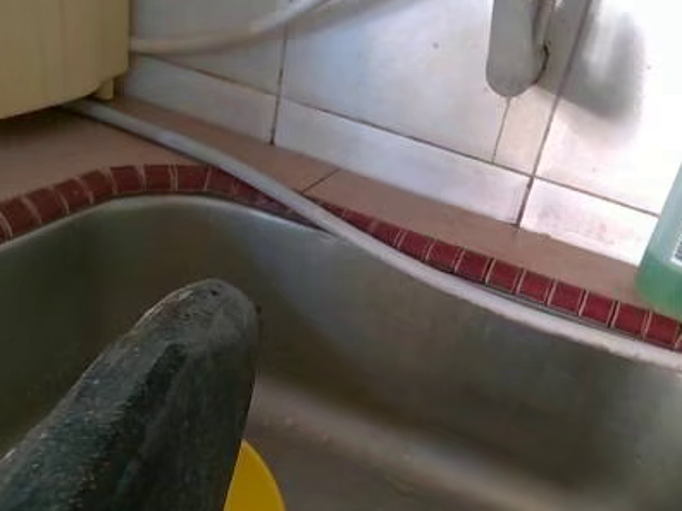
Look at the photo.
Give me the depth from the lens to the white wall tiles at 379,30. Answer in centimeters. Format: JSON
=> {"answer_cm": 45.7}
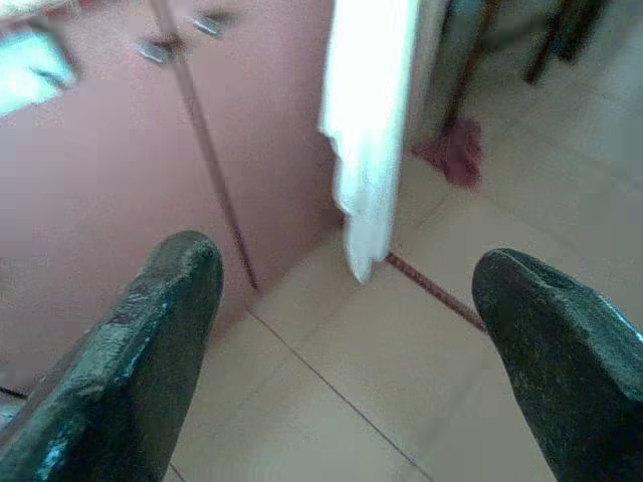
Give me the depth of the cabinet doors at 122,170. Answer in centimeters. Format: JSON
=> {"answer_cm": 40.9}
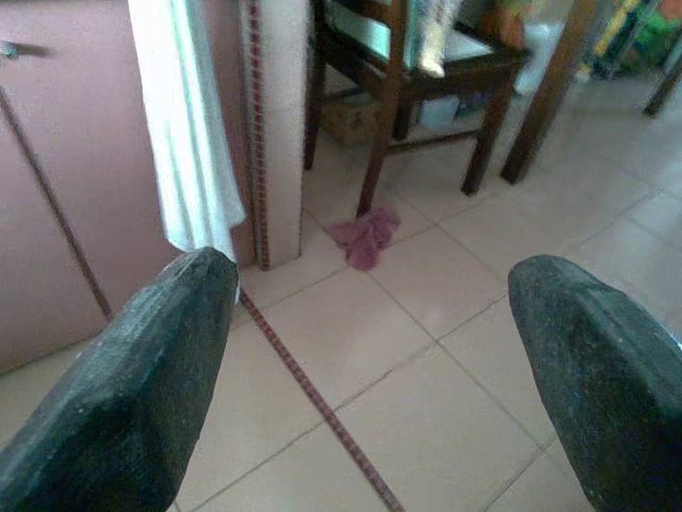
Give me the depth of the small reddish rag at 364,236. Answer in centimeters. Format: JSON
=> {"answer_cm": 116.7}
